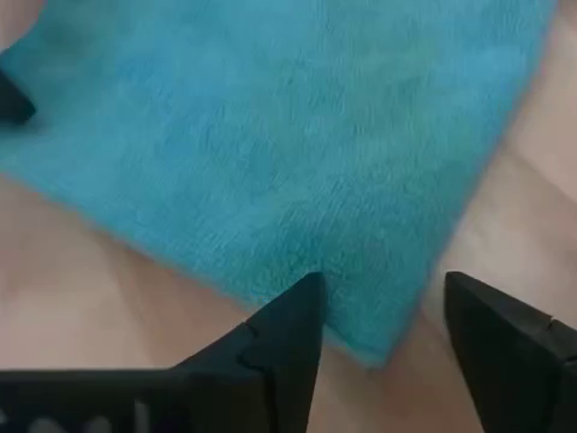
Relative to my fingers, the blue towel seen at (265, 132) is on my left.
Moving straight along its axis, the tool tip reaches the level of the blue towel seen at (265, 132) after 35 millimeters.
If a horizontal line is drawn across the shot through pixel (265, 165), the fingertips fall below it.
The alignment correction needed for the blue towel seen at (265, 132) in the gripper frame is 38 millimeters to the left and 37 millimeters up.
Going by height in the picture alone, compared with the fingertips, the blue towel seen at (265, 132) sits higher.
